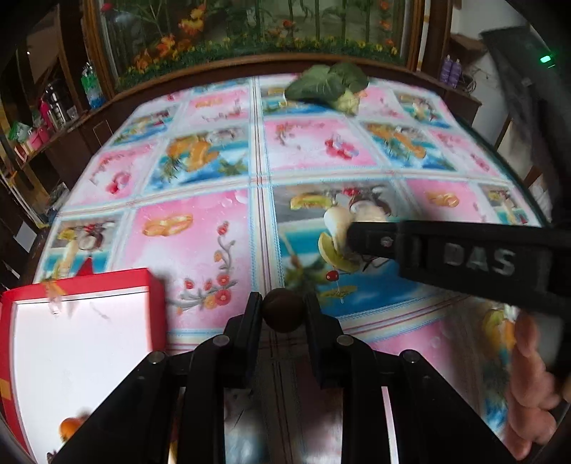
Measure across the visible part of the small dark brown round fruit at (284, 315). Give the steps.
Real size ≈ 2.4 cm
Opposite edges: (284, 287), (284, 333)
Size in pixels = 333 - 287 = 46 px
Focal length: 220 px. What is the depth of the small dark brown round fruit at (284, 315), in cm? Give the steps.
Depth = focal length · real size / size in pixels = 220 · 2.4 / 46 = 11.5 cm
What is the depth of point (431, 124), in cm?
31.8
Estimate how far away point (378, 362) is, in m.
0.066
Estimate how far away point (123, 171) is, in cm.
23.6
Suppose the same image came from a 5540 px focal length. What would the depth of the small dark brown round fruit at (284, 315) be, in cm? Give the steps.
Depth = focal length · real size / size in pixels = 5540 · 2.4 / 46 = 289.0 cm
